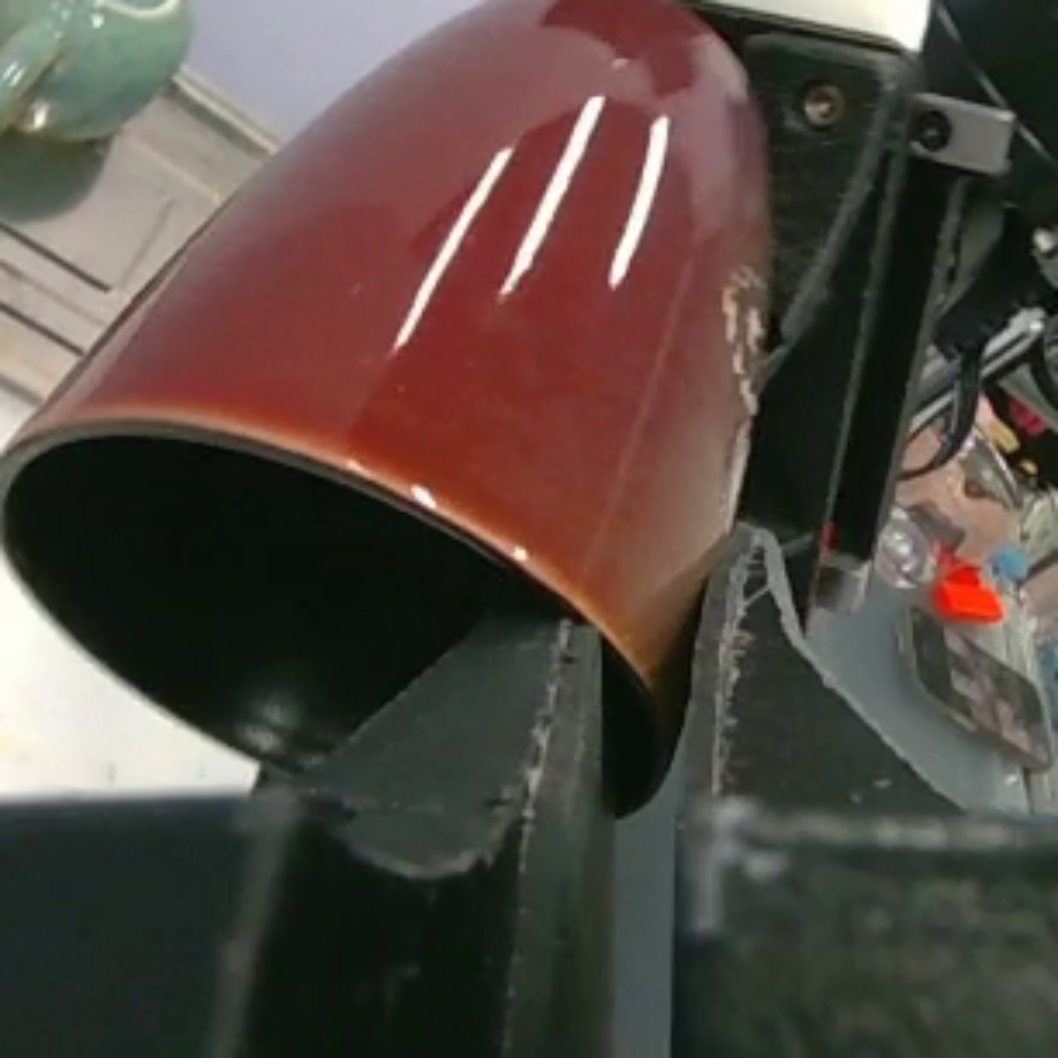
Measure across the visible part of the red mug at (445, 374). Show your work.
Physical size ≈ 5.9 cm
Opposite edges: (144, 296), (746, 453)
Size in pixels = sqrt((746 - 144)^2 + (453 - 296)^2) = 622 px
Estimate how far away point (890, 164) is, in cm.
20.5
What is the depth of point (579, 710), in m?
0.093
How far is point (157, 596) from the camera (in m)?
0.141
